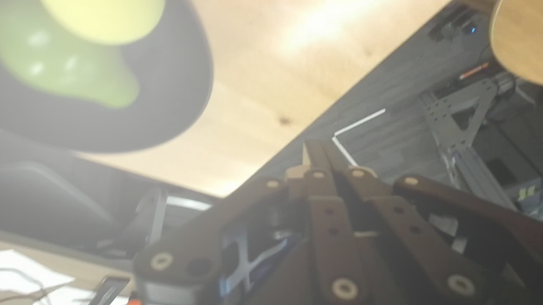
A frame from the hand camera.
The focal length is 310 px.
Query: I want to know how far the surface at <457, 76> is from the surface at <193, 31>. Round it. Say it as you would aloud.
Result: one hundred thirty-five centimetres
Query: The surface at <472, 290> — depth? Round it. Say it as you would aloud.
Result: seven centimetres
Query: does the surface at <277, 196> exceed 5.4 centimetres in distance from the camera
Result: yes
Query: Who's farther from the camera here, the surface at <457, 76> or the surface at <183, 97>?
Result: the surface at <457, 76>
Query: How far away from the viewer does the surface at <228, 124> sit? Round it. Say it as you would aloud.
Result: thirty-one centimetres
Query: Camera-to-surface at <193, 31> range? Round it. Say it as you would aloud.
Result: twenty centimetres
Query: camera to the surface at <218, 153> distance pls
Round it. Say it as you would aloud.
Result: thirty-four centimetres
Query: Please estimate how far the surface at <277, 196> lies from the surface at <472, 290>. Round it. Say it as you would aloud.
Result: six centimetres
